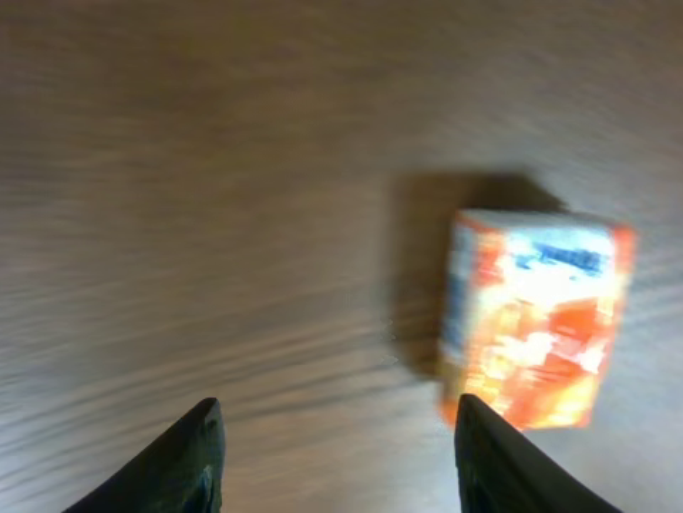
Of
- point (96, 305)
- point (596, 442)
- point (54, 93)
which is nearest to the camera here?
point (54, 93)

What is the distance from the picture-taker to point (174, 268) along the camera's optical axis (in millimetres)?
139

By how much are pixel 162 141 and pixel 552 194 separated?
0.13 metres

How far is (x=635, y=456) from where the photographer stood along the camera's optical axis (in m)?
0.23

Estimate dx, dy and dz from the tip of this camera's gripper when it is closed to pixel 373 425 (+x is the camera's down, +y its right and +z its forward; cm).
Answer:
(3.2, 1.3, 8.5)

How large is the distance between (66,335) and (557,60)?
174mm

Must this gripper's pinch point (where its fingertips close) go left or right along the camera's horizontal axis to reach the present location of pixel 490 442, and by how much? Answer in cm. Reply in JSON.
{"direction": "right", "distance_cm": 2.4}

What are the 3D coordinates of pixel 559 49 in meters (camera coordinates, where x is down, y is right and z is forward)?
(-0.065, 0.069, 0.144)

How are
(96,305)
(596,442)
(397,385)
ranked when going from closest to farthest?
1. (96,305)
2. (397,385)
3. (596,442)

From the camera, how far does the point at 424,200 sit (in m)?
0.15

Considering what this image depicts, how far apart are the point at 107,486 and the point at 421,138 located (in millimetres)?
120

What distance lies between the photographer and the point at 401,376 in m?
0.17

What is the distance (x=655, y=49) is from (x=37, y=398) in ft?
0.75

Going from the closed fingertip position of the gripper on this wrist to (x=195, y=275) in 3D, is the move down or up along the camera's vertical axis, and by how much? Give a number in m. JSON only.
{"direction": "up", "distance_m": 0.028}

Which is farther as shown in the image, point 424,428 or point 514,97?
point 424,428

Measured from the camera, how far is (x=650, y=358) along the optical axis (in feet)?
0.68

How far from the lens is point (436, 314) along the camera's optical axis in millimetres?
169

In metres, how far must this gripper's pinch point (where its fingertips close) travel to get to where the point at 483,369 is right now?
0.07

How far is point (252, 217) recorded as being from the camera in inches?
5.48

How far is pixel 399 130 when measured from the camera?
14.1 centimetres

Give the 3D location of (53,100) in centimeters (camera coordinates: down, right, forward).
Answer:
(-3.9, -7.3, 11.6)

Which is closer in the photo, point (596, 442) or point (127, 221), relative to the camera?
point (127, 221)

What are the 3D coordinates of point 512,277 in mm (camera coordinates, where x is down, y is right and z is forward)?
(6, 51, 136)

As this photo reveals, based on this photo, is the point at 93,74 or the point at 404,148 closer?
the point at 93,74

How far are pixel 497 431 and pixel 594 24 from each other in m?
0.13

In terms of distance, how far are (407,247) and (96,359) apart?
0.346 ft

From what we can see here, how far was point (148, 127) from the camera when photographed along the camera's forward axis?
124 mm
